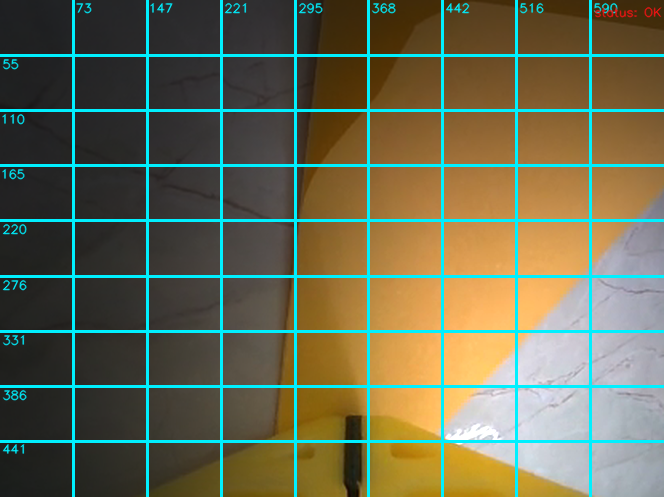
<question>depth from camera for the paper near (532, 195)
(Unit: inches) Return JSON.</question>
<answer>{"result_in": 3.8}</answer>
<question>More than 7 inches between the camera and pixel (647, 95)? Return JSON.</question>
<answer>{"result": false}</answer>
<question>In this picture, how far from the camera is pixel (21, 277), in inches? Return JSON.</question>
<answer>{"result_in": 2.5}</answer>
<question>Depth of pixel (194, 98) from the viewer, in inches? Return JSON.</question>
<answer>{"result_in": 2.6}</answer>
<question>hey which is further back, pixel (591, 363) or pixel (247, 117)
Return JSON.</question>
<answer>{"result": "pixel (591, 363)"}</answer>
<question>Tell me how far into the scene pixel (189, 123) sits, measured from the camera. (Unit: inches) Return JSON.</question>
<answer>{"result_in": 2.6}</answer>
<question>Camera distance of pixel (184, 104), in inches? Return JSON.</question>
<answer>{"result_in": 2.6}</answer>
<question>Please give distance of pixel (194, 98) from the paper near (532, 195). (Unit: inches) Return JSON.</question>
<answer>{"result_in": 2.2}</answer>
